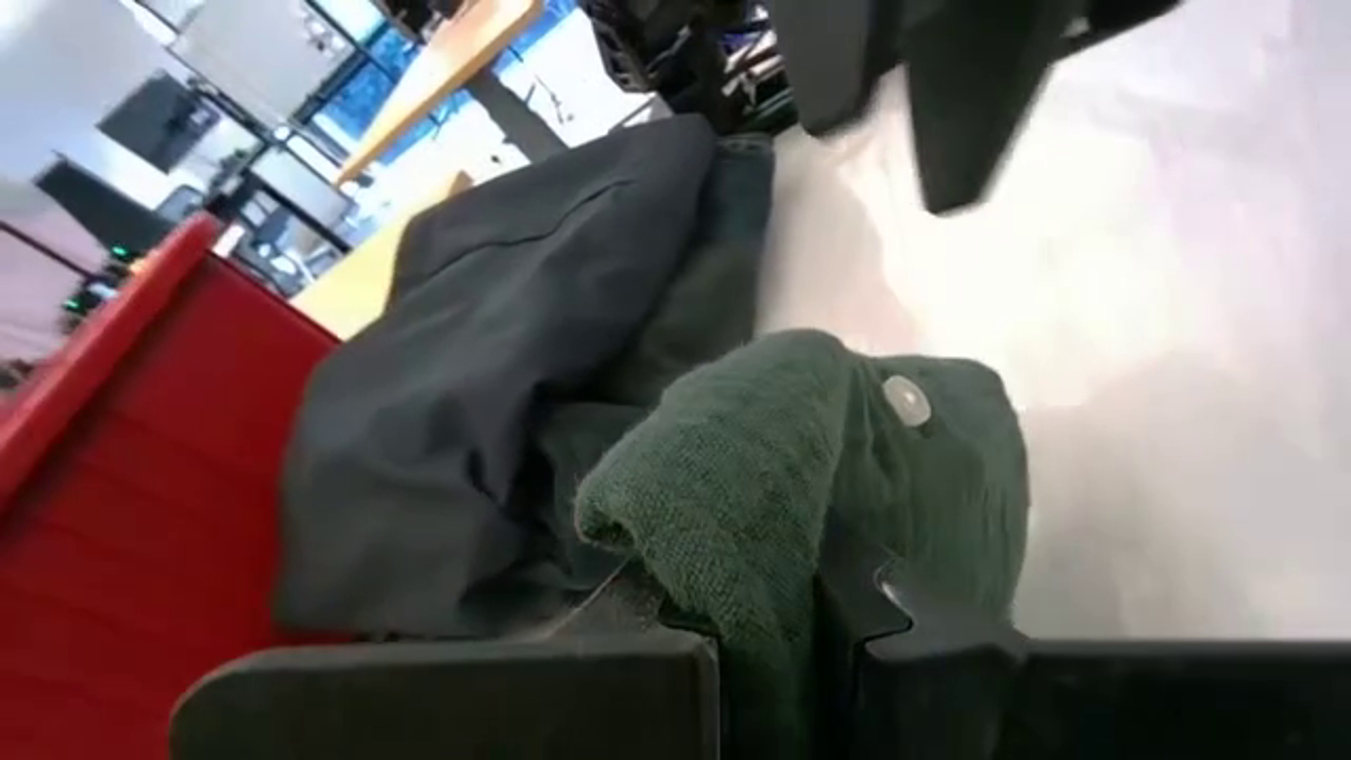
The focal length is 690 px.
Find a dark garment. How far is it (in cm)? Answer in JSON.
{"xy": [575, 271], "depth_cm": 33.5}
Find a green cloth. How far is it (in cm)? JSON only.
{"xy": [771, 442], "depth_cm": 8.5}
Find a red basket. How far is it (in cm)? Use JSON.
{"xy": [148, 419], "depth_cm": 35.7}
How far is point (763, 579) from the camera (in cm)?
7.0
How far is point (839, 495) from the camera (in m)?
0.104
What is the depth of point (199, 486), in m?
0.370
